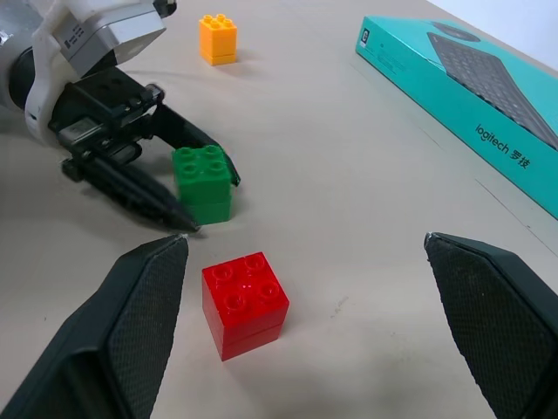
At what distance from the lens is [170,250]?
0.284 feet

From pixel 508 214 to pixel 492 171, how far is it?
5.7cm

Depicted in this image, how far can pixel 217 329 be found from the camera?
148mm

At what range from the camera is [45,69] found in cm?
17.1

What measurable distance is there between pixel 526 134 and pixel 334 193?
0.578 feet

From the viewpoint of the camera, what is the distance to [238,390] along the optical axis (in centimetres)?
15.1

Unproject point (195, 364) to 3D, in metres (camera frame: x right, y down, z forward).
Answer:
(-0.036, 0.070, 0.156)

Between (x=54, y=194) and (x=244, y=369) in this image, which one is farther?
(x=54, y=194)

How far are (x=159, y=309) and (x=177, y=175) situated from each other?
0.124 m

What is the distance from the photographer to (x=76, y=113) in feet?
0.616

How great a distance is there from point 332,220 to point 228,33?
241mm

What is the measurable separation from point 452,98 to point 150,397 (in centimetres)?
36.9

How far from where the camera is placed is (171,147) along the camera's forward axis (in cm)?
26.1

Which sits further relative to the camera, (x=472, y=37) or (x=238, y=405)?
(x=472, y=37)

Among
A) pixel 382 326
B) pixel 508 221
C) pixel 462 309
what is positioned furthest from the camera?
pixel 508 221

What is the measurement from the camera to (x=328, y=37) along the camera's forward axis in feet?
1.596

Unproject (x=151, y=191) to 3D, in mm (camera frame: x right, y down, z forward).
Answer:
(-67, -10, 188)

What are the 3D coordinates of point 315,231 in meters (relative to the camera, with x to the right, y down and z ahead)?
(0.026, 0.014, 0.223)

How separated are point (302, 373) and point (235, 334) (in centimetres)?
4.2

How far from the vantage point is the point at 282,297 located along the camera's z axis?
0.475 feet

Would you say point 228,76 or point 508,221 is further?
point 228,76

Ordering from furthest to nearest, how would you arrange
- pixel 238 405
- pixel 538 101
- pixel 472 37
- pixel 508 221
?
pixel 472 37, pixel 538 101, pixel 508 221, pixel 238 405

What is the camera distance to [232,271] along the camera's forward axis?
146 millimetres
